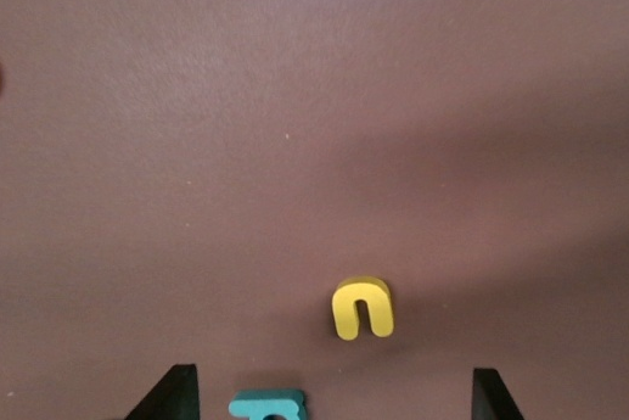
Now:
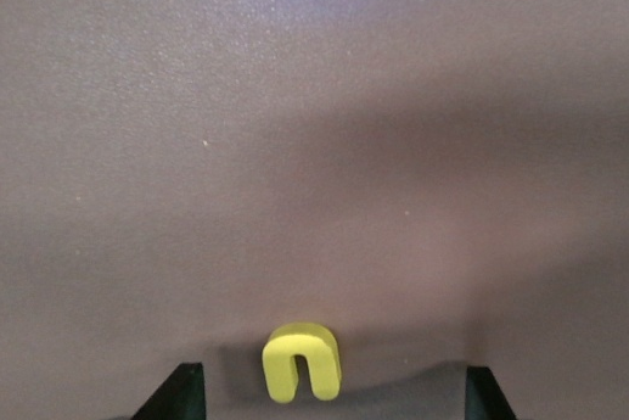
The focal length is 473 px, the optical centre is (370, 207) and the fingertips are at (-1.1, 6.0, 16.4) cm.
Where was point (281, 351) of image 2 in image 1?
[347, 297]
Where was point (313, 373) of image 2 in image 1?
[372, 315]
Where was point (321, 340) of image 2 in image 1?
[379, 288]
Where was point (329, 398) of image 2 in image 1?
[385, 335]
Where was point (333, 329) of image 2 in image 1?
[388, 280]
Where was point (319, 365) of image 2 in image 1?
[377, 308]
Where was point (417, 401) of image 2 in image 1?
[457, 338]
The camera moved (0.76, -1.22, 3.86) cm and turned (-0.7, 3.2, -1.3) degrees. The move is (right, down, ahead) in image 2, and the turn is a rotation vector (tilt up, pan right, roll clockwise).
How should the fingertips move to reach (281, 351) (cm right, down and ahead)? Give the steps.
In image 1: (347, 297)
Lens distortion: small
Without the rotation = (347, 297) rotated by (0.7, -3.2, 1.3) degrees = (319, 291)
Shift in y = 291 - 351 = -60 px
Pixels from centre = 291 - 207 = 84 px
Depth = (focal length * move down - pixels from centre * move ahead) / shift = (473 * (-1.22) - 84 * 3.86) / (-60) = (-577.06 - 324.24) / (-60) = -901.3 / (-60) = 15.0 cm
Right of the camera = (x - centre x) * depth / focal length = (281 - 370) * 15.0 / 473 = -2.8 cm
Down from the camera = (y - centre y) * depth / focal length = (351 - 207) * 15.0 / 473 = 4.6 cm
From the fingertips = (right, down, depth) - fingertips = (-2.8, 4.6, 15.0) - (-1.1, 6.0, 16.4) = (-1.7, -1.4, -1.4) cm
Is that point where the fingertips would close? maybe
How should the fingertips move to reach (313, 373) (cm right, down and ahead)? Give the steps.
In image 1: (372, 315)
Lens distortion: small
Without the rotation = (372, 315) rotated by (0.7, -3.2, 1.3) degrees = (343, 309)
Shift in y = 309 - 373 = -64 px
Pixels from centre = 309 - 207 = 102 px
Depth = (focal length * move down - pixels from centre * move ahead) / shift = (473 * (-1.22) - 102 * 3.86) / (-64) = (-577.06 - 393.72) / (-64) = -970.78 / (-64) = 15.2 cm
Right of the camera = (x - centre x) * depth / focal length = (313 - 370) * 15.2 / 473 = -1.8 cm
Down from the camera = (y - centre y) * depth / focal length = (373 - 207) * 15.2 / 473 = 5.3 cm
From the fingertips = (right, down, depth) - fingertips = (-1.8, 5.3, 15.2) - (-1.1, 6.0, 16.4) = (-0.7, -0.7, -1.2) cm
Is that point where the fingertips would close? yes
